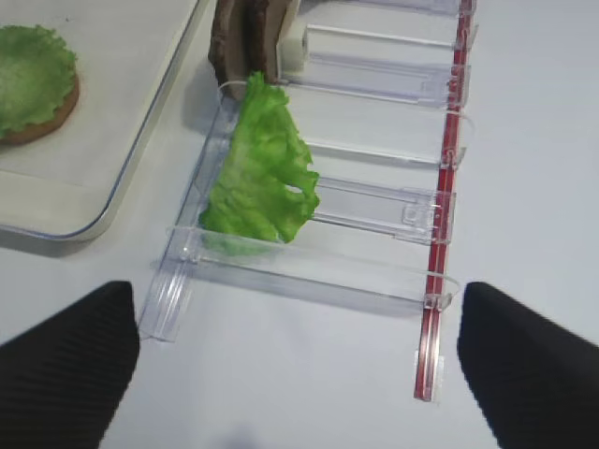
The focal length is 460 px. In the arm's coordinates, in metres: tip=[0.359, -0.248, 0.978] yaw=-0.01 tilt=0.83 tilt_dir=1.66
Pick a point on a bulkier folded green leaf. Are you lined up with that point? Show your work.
Bulkier folded green leaf: at (263, 172)
Spot straight below the gripper: (330, 390)
Gap right in the image ≈ -0.033 m
Gap up in the image ≈ 0.114 m
Image right, in the arm's axes = (cos(yaw), sin(yaw)) = (cos(-0.01), sin(-0.01)) = (1.000, -0.010)
Image up, in the arm's axes = (-sin(yaw), cos(yaw)) = (0.010, 1.000)
Move = gap right × image right + gap up × image up = -0.033 × (1.000, -0.010) + 0.114 × (0.010, 1.000) = (-0.032, 0.114) m
Goal = tip + move = (0.359, -0.248) + (-0.032, 0.114) = (0.327, -0.134) m
Distance to move = √((-0.032)² + 0.114²) = 0.118 m
Lined up (within 0.02 m)? 0.118 ≥ 0.02, so no
